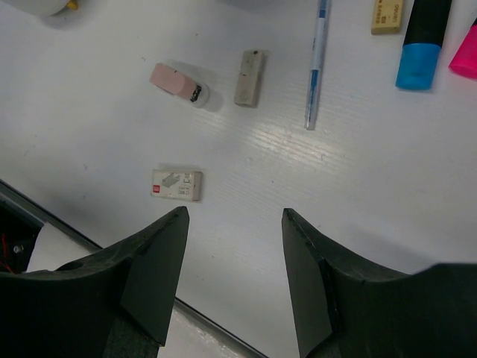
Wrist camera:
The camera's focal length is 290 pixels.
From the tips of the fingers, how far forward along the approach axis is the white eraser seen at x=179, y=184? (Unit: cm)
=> Roughly 11.0 cm
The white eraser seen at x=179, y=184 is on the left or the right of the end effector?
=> Left
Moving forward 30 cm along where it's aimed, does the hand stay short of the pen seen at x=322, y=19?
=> No
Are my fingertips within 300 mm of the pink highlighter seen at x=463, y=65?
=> Yes
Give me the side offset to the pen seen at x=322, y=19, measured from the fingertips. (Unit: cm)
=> Right: 7.5 cm
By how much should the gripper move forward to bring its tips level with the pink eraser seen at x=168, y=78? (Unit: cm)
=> Roughly 18.4 cm
